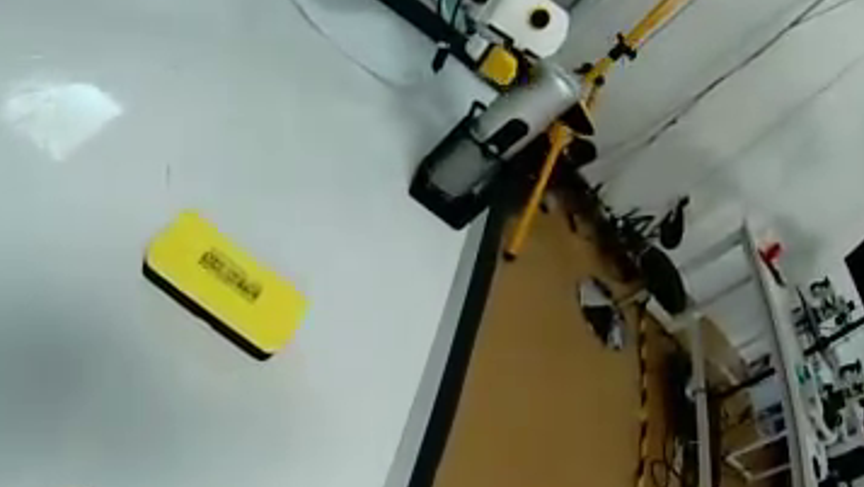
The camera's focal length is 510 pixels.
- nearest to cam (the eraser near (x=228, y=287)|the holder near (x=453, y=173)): The eraser.
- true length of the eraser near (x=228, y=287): 112 mm.
